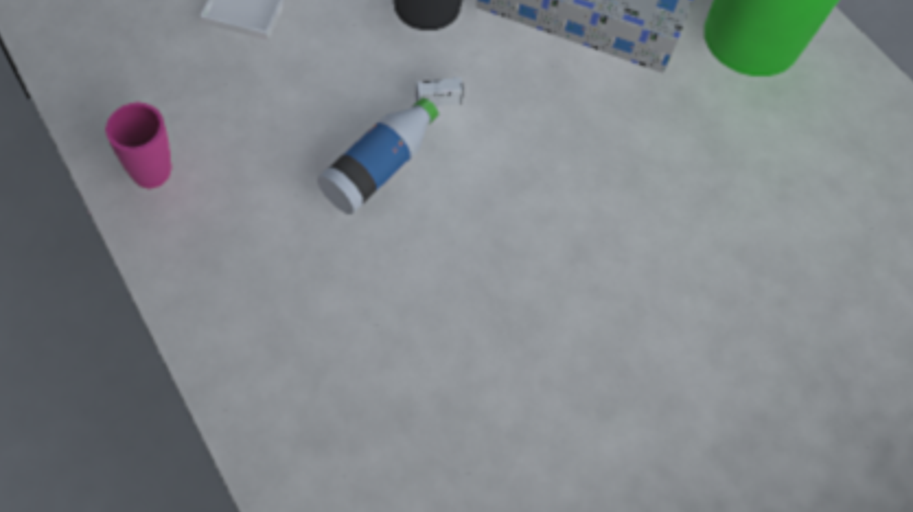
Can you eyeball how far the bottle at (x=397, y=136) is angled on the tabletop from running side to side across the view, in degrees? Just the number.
50
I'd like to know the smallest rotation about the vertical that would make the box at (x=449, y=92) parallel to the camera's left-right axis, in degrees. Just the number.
10
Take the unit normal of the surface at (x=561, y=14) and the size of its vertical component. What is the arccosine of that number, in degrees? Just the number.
89
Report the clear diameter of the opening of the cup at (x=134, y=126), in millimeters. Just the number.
55
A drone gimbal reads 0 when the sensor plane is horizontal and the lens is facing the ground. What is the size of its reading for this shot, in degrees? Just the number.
26
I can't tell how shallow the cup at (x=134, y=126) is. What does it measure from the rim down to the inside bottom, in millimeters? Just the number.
97
